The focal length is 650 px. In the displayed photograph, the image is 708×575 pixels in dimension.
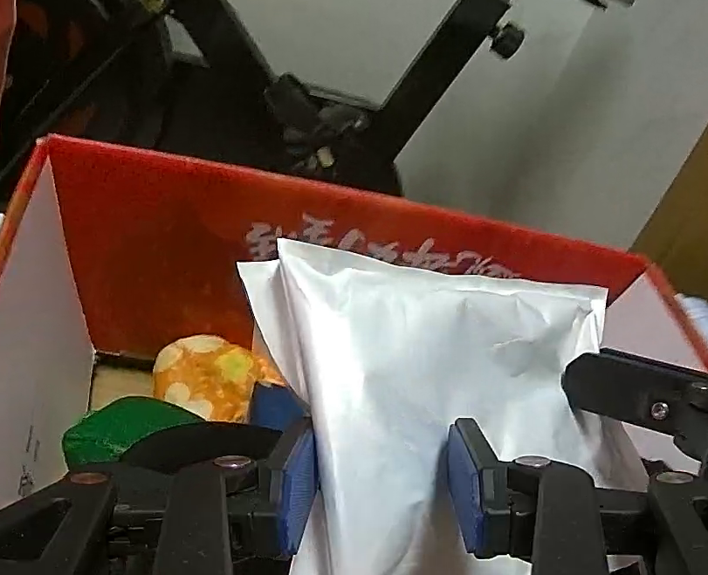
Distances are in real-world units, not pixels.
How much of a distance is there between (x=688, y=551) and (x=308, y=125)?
75.1 cm

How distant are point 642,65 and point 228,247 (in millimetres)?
862

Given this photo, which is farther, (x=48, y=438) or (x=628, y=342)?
(x=628, y=342)

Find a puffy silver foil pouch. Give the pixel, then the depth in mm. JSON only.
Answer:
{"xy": [429, 370], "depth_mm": 172}

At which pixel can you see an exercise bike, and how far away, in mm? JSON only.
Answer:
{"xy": [230, 24], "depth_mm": 874}

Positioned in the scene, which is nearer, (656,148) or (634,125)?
(656,148)

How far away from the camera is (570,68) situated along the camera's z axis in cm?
113.3

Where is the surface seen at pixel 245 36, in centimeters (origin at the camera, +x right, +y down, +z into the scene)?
(-16.0, -36.4, 89.0)

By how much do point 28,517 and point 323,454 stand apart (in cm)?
7.9

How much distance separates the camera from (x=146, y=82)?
0.92 metres

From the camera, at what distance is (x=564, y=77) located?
1.15 meters

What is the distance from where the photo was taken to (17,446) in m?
0.18

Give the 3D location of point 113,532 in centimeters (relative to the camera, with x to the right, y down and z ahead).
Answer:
(-3.6, 3.6, 8.7)

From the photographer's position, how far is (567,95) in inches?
44.46

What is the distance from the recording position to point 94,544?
0.08 m

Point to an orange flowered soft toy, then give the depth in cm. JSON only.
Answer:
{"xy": [207, 379], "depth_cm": 28.6}

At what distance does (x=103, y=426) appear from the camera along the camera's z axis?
201mm

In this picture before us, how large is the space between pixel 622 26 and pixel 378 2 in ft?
1.43

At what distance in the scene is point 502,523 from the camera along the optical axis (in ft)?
0.34
